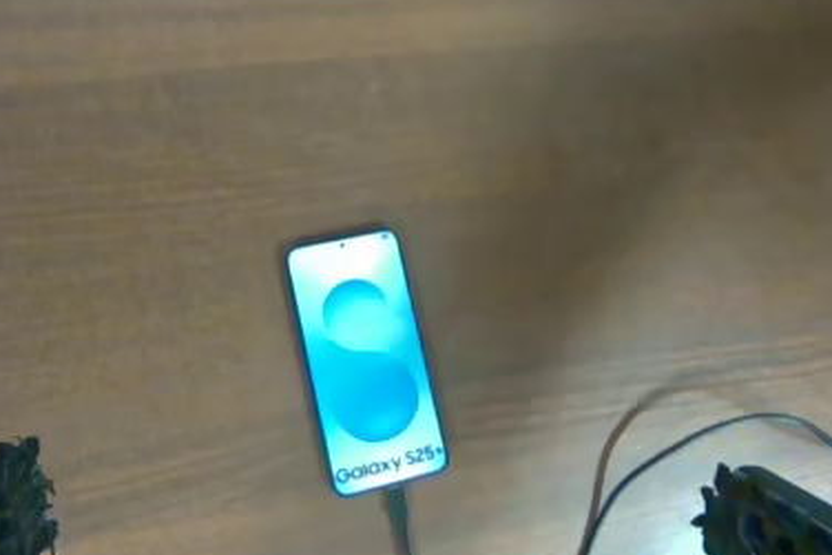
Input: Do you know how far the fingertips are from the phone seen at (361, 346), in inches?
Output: 14.3 in
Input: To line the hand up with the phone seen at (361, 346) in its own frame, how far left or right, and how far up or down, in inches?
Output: left by 0.7 in; down by 7.3 in
